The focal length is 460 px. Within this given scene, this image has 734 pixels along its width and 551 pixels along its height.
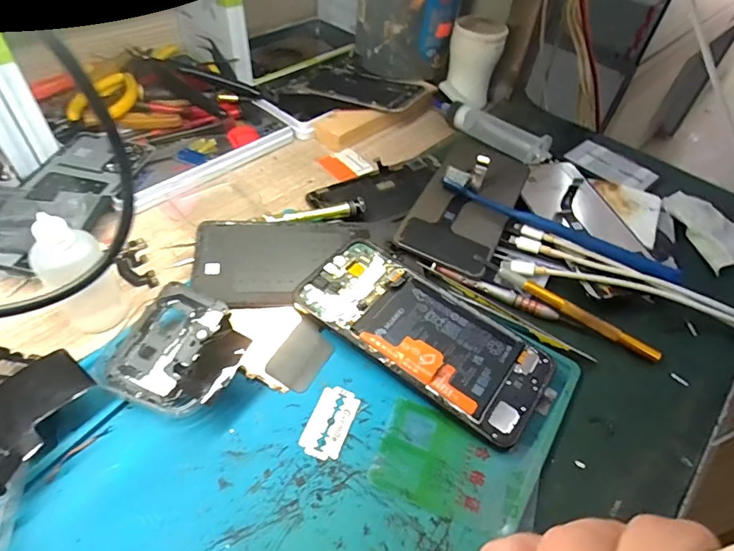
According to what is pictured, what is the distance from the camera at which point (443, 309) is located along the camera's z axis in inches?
11.84

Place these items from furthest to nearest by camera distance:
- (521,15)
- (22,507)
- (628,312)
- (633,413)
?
(521,15), (628,312), (633,413), (22,507)

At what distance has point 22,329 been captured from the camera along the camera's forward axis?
0.290 meters

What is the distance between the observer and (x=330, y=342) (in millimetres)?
293

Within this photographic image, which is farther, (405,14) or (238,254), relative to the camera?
(405,14)

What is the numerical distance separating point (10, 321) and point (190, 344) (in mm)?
130

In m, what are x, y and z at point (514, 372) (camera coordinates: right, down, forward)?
(0.090, 0.060, 0.278)

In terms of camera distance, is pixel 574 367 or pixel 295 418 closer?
pixel 295 418

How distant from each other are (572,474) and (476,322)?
0.332 ft

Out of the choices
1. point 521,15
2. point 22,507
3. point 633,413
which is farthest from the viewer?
point 521,15

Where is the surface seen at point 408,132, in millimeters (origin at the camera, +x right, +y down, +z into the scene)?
(45, -153, 491)

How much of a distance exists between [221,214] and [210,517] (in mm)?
231

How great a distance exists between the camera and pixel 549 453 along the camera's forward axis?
0.255m

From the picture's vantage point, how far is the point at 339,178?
418mm

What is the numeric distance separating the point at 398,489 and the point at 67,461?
17.1 cm

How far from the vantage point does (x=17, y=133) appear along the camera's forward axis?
0.356m

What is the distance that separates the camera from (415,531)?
224mm

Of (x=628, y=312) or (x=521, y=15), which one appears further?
(x=521, y=15)

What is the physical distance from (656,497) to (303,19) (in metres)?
0.658

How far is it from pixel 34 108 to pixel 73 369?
0.776 ft

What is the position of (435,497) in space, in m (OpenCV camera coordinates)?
(0.036, 0.115, 0.235)

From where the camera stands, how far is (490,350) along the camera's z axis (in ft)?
0.935

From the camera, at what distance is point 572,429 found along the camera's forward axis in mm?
268
